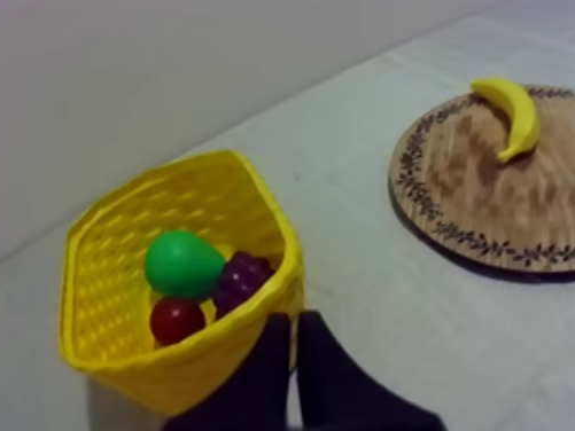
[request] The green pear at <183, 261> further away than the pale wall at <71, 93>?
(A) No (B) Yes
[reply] A
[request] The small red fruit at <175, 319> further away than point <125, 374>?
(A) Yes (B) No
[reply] A
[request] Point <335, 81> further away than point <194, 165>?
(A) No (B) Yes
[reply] B
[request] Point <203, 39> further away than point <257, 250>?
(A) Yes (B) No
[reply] A
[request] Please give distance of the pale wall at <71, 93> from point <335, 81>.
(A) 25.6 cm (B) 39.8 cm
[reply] B
